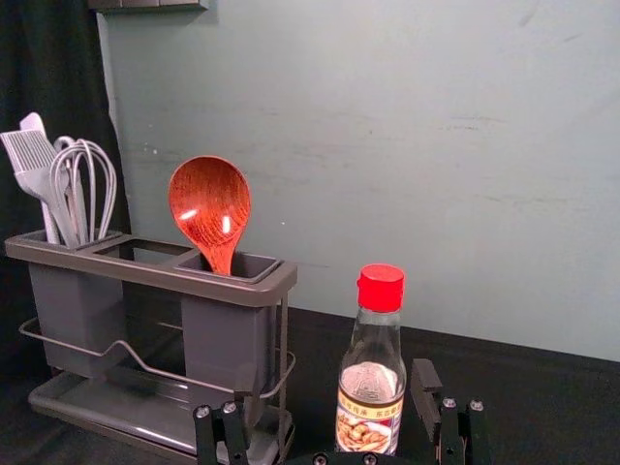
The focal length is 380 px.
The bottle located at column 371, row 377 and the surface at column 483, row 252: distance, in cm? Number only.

59.5

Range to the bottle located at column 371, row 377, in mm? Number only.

248

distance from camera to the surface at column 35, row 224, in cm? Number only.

82.7

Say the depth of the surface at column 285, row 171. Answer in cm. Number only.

82.3

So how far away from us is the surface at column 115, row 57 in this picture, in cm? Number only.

85.7

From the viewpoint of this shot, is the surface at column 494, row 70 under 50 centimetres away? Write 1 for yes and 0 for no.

0

